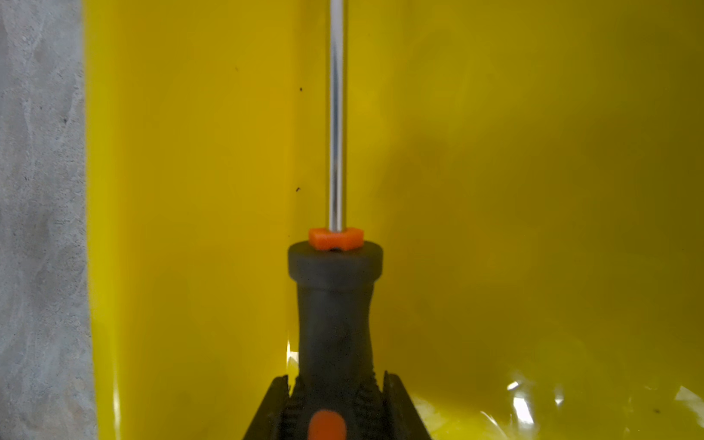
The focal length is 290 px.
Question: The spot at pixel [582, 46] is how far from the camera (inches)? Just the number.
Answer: 3.3

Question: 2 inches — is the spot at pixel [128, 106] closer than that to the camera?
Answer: Nope

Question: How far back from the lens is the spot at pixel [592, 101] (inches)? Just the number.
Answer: 3.4

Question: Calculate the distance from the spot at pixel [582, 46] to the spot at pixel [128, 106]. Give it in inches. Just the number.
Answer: 4.9

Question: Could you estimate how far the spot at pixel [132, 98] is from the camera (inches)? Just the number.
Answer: 2.7

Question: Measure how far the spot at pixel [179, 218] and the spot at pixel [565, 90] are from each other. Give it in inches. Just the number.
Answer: 4.6

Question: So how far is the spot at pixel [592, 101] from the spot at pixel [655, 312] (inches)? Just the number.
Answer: 2.3

